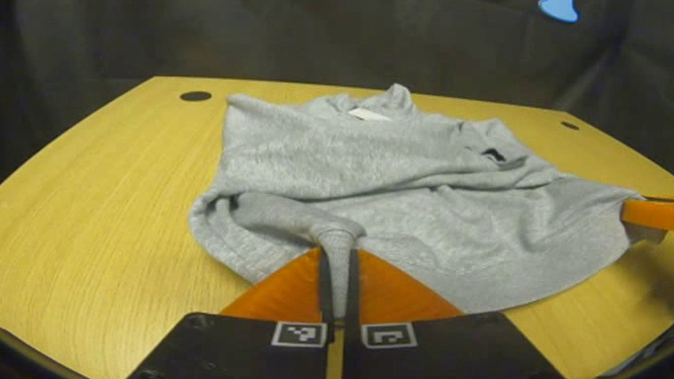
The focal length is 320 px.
distance from the wooden table at (89, 201) to the point at (94, 40) (m) ... 0.53
range the point at (505, 325) to the point at (373, 47) (m) ... 0.65
sensor-to-point at (172, 237) distance (m) ... 0.21
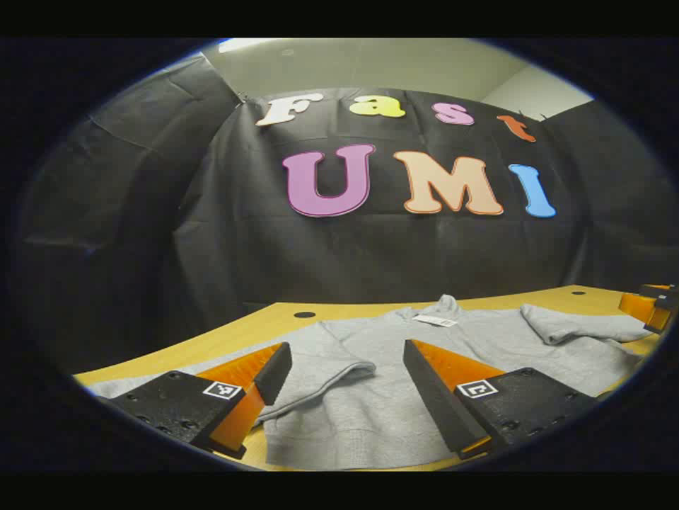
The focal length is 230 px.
distance from the point at (197, 380) to the wooden table at (265, 322) (m) ... 0.45
range the point at (303, 429) to the point at (339, 225) (m) ... 0.61
sensor-to-wooden table at (265, 322) distance (m) ... 0.49
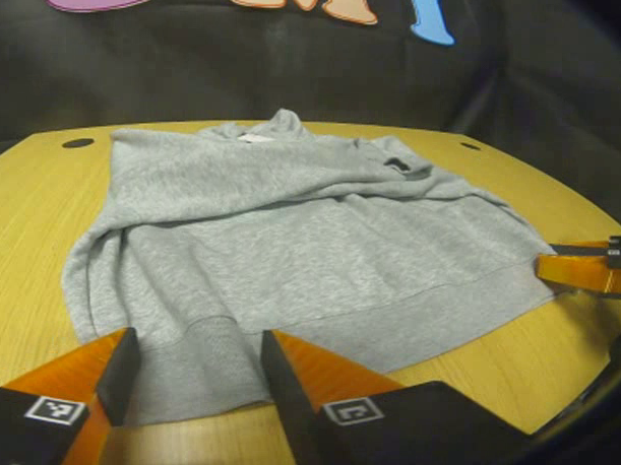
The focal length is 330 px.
distance from the grey sweatshirt at (287, 257) to the point at (162, 407) (m) ... 0.12
range the point at (8, 394) to the point at (376, 329) (m) ... 0.16
sensor-to-grey sweatshirt at (287, 257) distance (m) ... 0.20
